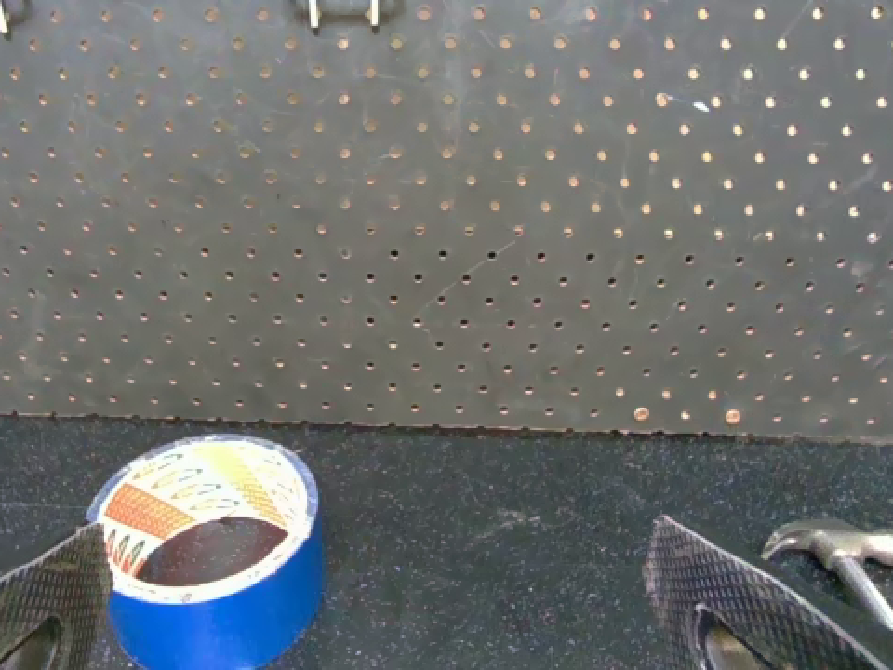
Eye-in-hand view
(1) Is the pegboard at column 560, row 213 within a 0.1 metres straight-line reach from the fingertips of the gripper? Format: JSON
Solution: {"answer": false}
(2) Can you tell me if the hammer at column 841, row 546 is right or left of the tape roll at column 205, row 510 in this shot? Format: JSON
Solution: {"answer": "right"}
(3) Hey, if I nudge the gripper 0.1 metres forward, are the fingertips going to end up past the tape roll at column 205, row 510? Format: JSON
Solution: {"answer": false}
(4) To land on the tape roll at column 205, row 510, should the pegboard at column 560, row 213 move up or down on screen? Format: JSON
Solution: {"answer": "down"}
